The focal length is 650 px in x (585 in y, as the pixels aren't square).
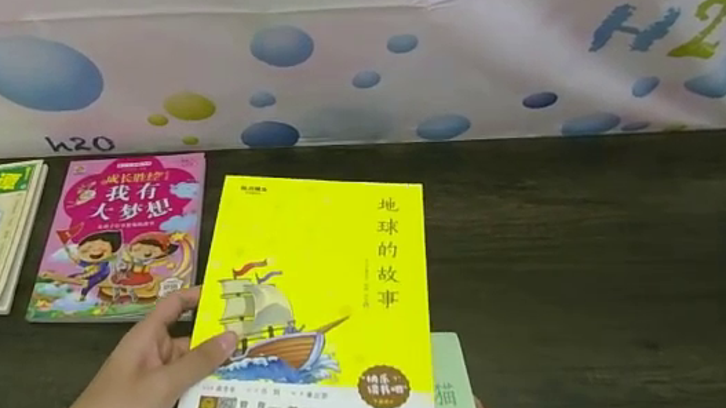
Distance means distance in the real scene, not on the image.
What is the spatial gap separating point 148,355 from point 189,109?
33.2 centimetres

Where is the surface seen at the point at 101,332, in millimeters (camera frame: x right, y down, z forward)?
(-243, 135, 586)

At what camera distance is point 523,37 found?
2.061 feet

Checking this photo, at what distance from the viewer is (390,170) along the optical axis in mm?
762

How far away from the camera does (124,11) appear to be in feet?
1.715

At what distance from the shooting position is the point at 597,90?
2.356ft

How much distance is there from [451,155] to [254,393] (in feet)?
1.423

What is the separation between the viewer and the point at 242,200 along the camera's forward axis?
0.533 m

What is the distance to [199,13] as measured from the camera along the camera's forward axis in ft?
1.742

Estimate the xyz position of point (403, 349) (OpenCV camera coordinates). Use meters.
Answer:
(0.025, 0.108, 0.464)

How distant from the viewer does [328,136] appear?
29.80 inches

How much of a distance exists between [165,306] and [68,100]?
1.040 ft

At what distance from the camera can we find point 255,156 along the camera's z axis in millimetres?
734

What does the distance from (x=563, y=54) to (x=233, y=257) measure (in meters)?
0.392

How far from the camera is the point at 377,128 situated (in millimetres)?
752

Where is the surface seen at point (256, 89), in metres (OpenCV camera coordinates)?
(-0.108, -0.130, 0.650)
